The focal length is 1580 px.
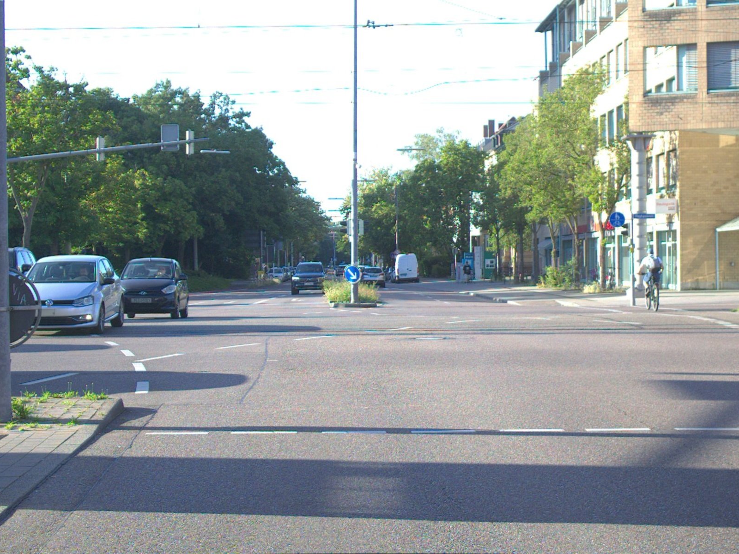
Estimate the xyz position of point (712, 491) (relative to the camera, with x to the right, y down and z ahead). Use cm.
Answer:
(212, 132, 977)

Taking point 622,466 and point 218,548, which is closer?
point 218,548

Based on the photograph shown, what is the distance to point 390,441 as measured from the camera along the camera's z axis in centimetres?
1216

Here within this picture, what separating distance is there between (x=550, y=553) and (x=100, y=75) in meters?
70.8

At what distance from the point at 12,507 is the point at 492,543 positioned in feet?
9.52

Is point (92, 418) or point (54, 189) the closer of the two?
point (92, 418)

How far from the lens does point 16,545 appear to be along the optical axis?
8092 mm

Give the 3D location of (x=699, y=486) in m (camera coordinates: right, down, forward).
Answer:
(2.07, 1.30, 9.91)

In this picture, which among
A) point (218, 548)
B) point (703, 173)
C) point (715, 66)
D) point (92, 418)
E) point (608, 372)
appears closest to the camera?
point (218, 548)

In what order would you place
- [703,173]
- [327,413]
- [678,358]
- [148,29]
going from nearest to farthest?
1. [327,413]
2. [678,358]
3. [148,29]
4. [703,173]

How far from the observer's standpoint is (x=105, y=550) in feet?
26.2

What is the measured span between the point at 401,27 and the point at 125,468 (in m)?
20.7

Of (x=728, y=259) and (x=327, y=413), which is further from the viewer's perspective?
(x=728, y=259)

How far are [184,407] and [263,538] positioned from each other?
6.75m

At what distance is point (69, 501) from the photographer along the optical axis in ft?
31.0

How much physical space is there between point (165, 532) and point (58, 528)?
58cm

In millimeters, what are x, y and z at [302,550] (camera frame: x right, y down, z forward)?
(-335, 1352, 7865)

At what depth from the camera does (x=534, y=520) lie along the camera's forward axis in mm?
8664

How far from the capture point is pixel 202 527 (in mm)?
8591

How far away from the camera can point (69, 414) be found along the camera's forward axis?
44.5 ft

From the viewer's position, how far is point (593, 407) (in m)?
14.4

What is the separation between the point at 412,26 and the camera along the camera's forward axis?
28.8 m

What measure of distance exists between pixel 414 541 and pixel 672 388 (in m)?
8.46
